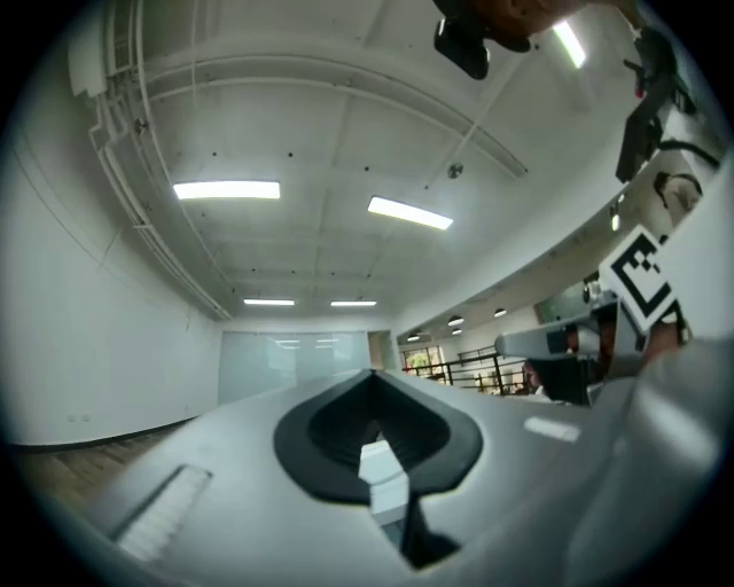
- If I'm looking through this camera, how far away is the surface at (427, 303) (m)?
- I'd estimate 3.615 meters.
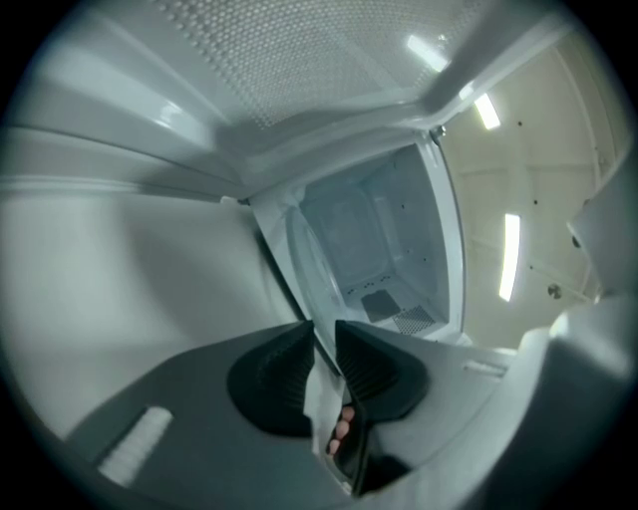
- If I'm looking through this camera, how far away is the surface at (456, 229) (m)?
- I'd estimate 0.151 meters.
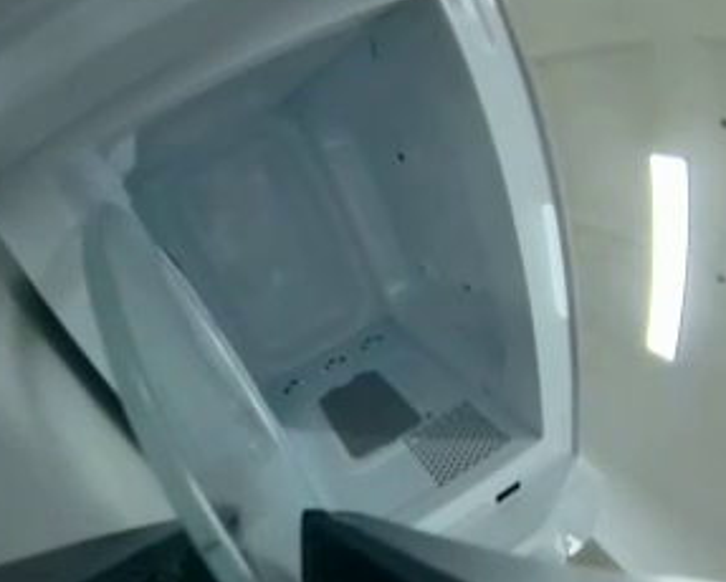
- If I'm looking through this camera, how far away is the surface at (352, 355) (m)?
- I'd estimate 0.400 meters.
